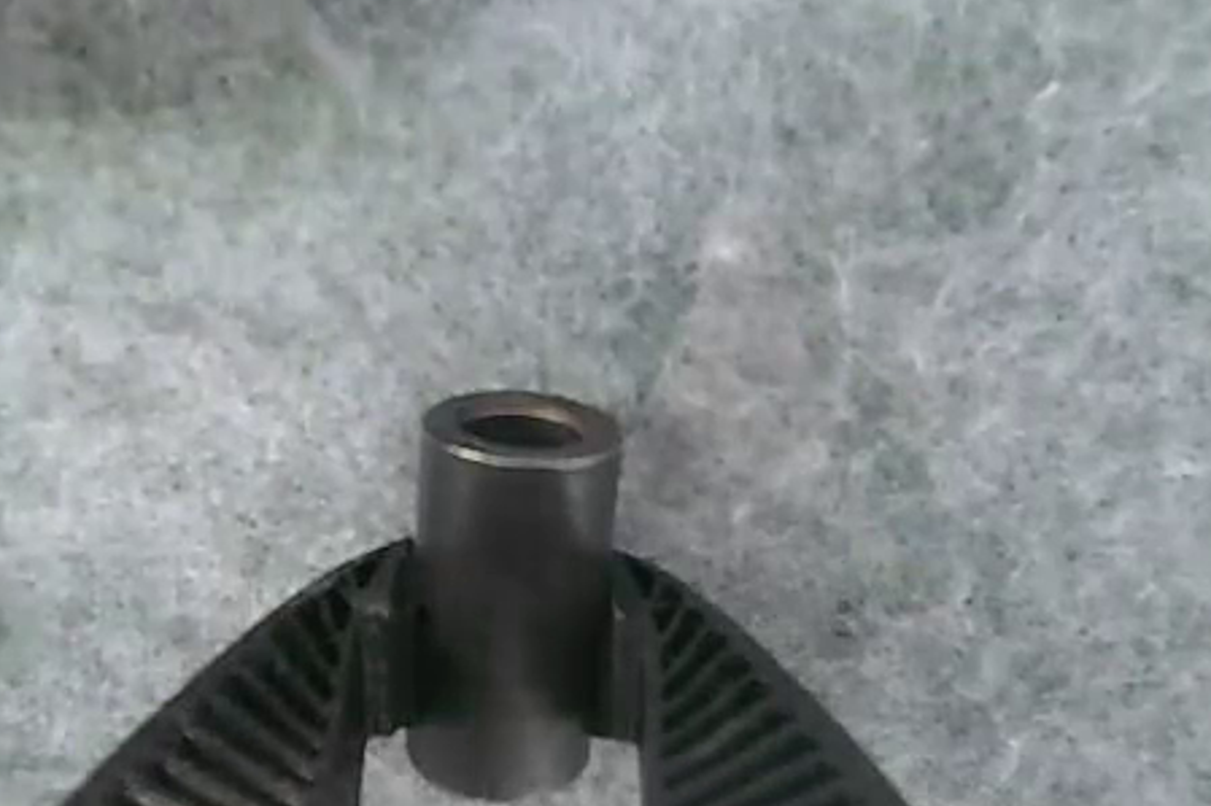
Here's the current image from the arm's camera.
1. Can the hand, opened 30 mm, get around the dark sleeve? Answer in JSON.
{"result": true}
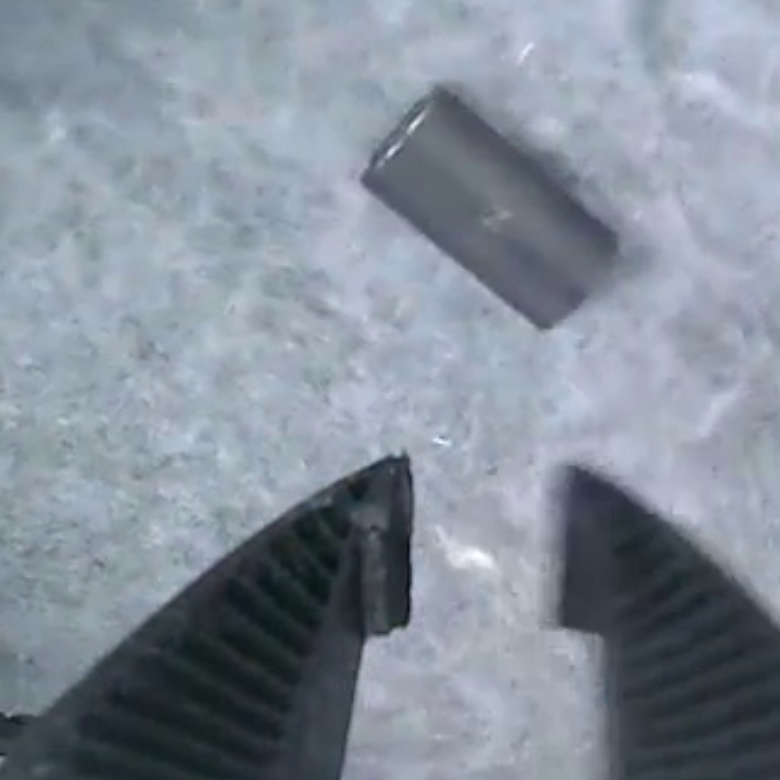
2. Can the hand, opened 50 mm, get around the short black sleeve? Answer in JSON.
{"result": true}
